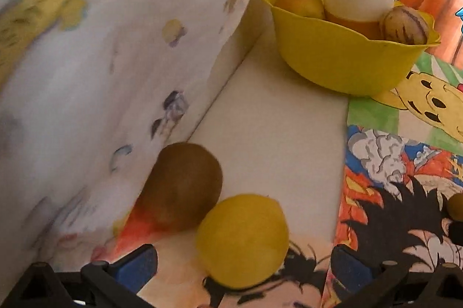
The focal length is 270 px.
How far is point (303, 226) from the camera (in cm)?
20.0
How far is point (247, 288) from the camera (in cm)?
17.5
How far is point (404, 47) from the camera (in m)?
0.189
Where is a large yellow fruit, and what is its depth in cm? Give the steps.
Position in the image: (242, 238)
Edge pixels: (199, 255), (287, 226)
Size in pixels = √((287 − 199)² + (255 − 226)²) = 93 px
Physical size ≈ 5.5 cm
Depth = focal length × physical size ÷ size in pixels = 270 × 5.5 ÷ 93 = 16.0 cm
